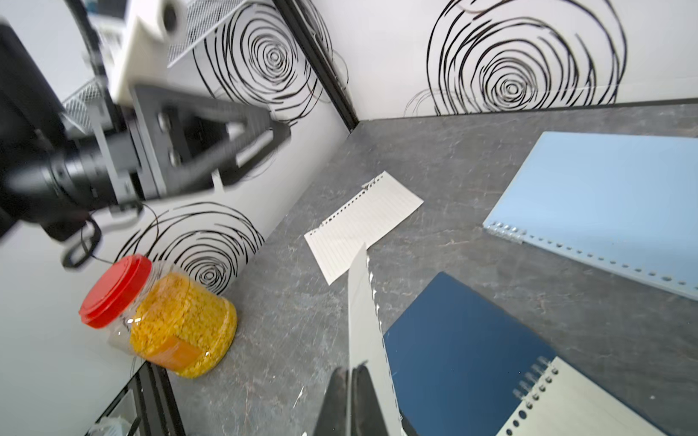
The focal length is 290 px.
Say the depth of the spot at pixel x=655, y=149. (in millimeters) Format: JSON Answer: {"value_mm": 337}
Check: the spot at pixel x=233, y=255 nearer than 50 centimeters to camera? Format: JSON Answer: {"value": false}
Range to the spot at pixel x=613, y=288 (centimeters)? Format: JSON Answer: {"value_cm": 28.2}
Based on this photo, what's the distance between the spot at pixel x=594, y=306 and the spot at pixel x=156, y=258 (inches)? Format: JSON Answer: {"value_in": 28.2}
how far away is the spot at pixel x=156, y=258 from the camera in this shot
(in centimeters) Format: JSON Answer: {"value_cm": 59.7}
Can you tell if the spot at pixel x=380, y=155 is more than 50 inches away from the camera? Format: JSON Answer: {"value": false}
